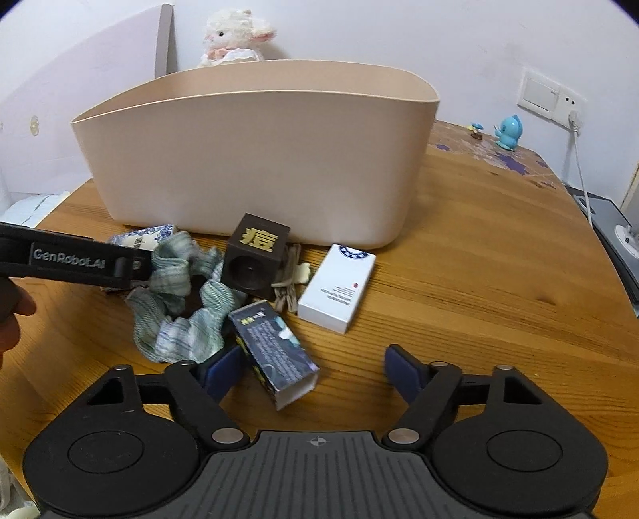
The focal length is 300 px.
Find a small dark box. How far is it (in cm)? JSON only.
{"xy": [256, 247], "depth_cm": 16.6}
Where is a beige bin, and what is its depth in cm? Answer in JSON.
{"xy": [318, 148], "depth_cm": 15.3}
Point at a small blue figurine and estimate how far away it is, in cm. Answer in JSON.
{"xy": [511, 130], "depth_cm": 41.2}
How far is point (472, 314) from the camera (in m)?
0.19
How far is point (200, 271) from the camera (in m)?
0.18
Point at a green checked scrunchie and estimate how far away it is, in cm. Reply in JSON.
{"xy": [163, 337], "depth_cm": 14.3}
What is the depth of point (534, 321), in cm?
18.1
